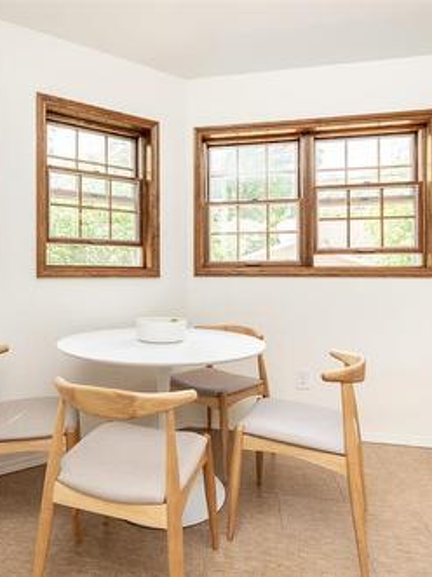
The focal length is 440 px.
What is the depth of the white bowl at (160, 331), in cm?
206.8
